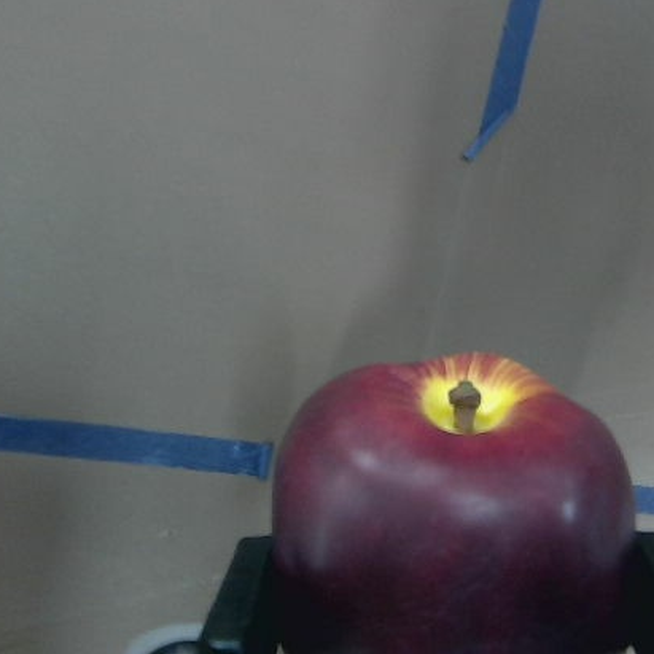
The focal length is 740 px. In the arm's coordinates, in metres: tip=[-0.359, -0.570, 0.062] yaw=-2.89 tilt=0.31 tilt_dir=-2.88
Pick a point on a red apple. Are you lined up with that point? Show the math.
Red apple: at (455, 500)
Where the gripper would land: (448, 565)
Gap right in the picture ~ -0.005 m
Gap up in the picture ~ 0.021 m
Picture right, in the arm's axes = (cos(yaw), sin(yaw)) = (cos(-2.89), sin(-2.89)) = (-0.969, -0.249)
Picture up, in the arm's axes = (-sin(yaw), cos(yaw)) = (0.249, -0.969)
Move = gap right * picture right + gap up * picture up = -0.005 * (-0.969, -0.249) + 0.021 * (0.249, -0.969) = (0.010, -0.019) m
Goal = tip + move = (-0.359, -0.570) + (0.010, -0.019) = (-0.349, -0.589) m
Length of the move = sqrt(0.010**2 + (-0.019)**2) = 0.021 m
Lined up (within 0.02 m)? 0.021 >= 0.02, so no
